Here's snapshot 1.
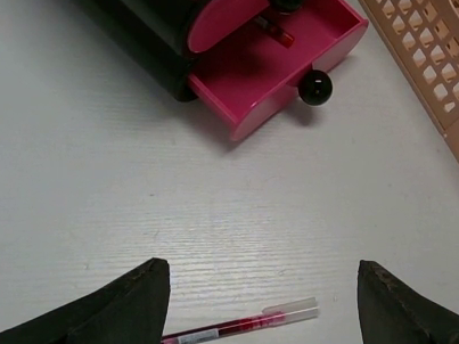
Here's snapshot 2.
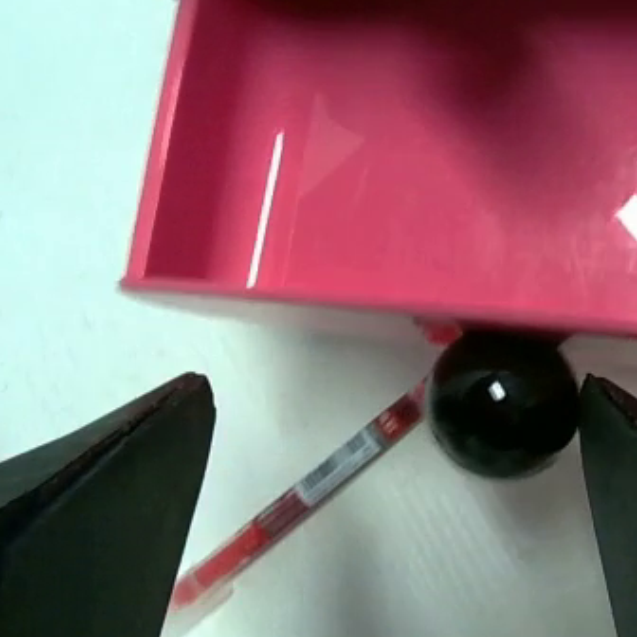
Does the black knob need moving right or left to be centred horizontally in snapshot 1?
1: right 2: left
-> 2: left
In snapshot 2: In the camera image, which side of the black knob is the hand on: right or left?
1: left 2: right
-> 1: left
